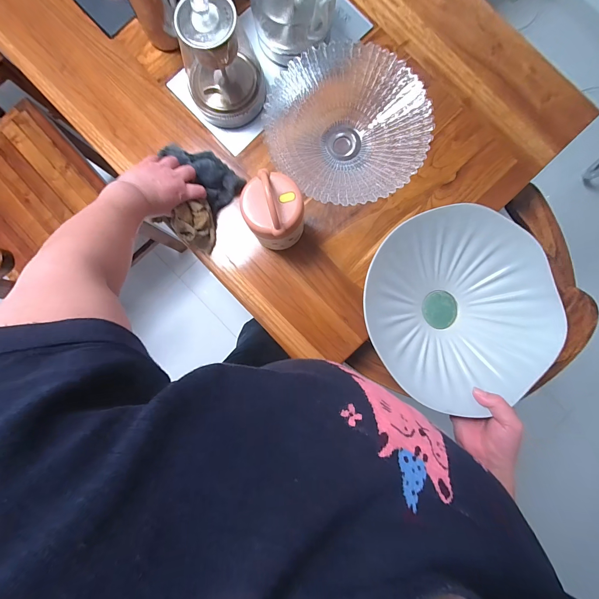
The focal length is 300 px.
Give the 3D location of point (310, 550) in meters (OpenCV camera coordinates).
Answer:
(0.005, 0.110, 0.130)

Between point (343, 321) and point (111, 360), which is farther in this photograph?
point (343, 321)

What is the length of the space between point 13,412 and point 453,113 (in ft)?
2.384

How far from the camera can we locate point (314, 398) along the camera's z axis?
209 mm

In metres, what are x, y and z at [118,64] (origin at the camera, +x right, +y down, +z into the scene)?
(-0.366, -0.474, 0.599)

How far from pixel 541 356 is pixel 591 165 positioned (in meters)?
1.480

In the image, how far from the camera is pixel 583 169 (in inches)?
52.63

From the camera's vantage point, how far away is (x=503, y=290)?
0.443 m

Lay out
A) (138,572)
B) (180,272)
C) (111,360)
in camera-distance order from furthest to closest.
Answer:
(180,272) > (111,360) > (138,572)

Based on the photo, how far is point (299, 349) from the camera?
0.551 metres

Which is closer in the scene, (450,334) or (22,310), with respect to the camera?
(22,310)

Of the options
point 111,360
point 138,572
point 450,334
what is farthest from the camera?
point 450,334

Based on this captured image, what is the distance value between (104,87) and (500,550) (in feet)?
2.906

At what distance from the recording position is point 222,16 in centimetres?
43.8

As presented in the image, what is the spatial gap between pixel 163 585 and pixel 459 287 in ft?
1.570

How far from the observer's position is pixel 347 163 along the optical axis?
1.776ft

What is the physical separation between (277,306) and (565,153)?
1.682m

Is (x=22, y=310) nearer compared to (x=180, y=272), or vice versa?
(x=22, y=310)

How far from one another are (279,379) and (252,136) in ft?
1.754

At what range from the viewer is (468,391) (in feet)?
1.326

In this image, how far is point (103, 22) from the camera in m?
0.611

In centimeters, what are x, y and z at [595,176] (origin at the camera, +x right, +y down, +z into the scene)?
(130.2, -53.9, 130.3)

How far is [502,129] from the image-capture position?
0.568m
